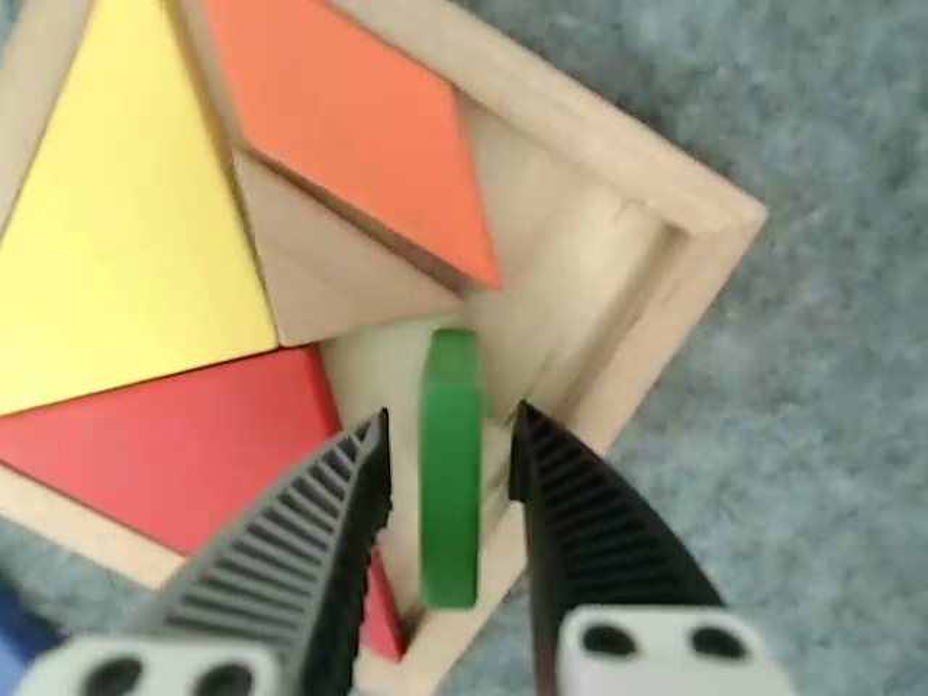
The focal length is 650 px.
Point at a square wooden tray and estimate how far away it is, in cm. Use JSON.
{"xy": [619, 235], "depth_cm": 11.9}
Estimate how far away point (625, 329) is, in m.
0.118
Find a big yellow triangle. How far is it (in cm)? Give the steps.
Location: (131, 283)
Edges: (66, 82), (139, 380)
Apparent size = √((139 − 66)² + (380 − 82)²) = 307 px
Actual size ≈ 5.0 cm
Depth = focal length × actual size / apparent size = 650 × 5.0 / 307 = 10.6 cm
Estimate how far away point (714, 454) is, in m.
0.132
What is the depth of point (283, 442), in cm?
12.1
